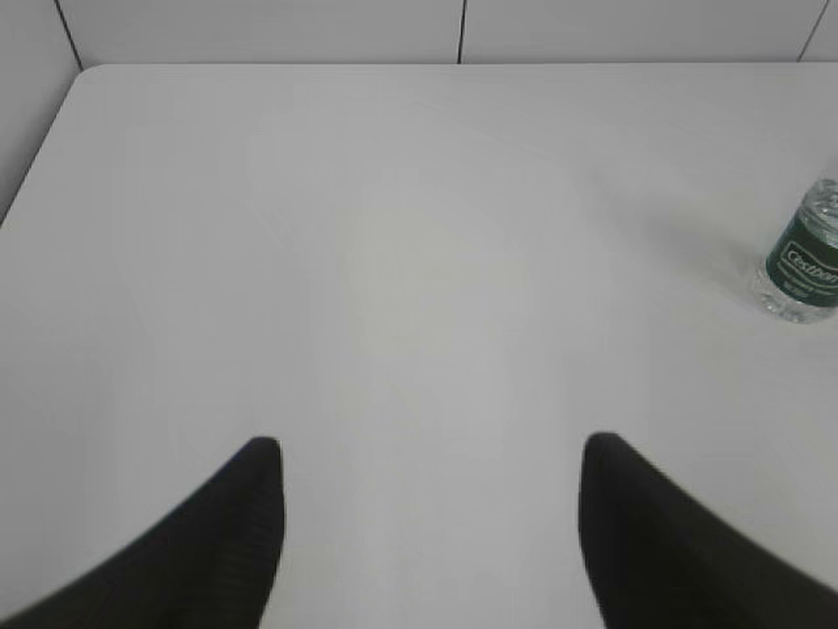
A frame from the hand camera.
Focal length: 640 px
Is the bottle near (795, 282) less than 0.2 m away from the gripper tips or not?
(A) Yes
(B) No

B

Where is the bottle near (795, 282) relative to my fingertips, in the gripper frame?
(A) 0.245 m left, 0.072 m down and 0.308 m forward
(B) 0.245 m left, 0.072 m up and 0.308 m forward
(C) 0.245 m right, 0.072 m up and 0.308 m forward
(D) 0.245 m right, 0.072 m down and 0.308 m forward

D

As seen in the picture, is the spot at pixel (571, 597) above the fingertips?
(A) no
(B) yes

A

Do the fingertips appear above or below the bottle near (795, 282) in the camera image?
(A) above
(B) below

B

